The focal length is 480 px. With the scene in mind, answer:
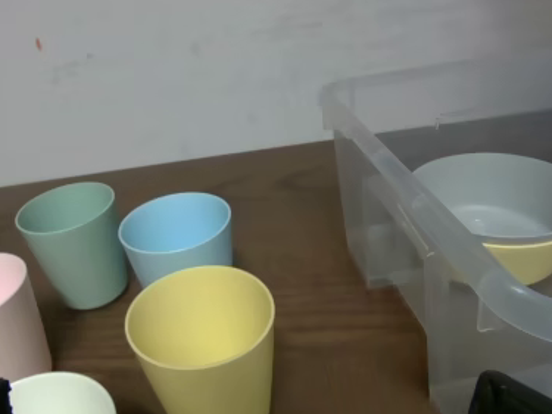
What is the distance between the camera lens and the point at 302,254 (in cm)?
41.5

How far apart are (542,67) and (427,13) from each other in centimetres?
19.2

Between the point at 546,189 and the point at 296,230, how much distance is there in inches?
7.82

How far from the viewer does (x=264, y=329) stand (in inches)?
9.89

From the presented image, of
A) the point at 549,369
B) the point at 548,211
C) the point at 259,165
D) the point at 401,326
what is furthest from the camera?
the point at 259,165

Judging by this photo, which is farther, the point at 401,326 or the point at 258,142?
the point at 258,142

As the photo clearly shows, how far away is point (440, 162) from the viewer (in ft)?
1.310

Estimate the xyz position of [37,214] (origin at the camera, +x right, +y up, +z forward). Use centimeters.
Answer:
(-18.9, -0.6, 36.2)

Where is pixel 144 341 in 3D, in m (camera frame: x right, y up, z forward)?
(-0.070, -0.072, 0.248)

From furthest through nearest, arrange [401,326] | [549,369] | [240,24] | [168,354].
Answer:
[240,24] > [401,326] > [168,354] > [549,369]

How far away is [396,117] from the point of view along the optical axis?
38.0 cm

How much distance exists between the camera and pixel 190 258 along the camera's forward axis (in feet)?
0.960

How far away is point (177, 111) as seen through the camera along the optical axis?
0.568 meters

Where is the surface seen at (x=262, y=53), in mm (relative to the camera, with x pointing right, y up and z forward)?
(-16, 171, 546)

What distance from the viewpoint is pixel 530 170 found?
0.378m

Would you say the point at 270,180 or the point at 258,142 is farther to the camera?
the point at 258,142

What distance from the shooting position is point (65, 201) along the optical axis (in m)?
0.378

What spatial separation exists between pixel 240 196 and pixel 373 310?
0.703 ft

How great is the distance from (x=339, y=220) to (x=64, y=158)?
35.6 cm

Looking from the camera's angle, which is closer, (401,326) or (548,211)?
(401,326)

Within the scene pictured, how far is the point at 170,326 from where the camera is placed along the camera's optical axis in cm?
26.9

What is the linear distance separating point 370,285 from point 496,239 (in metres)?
0.096
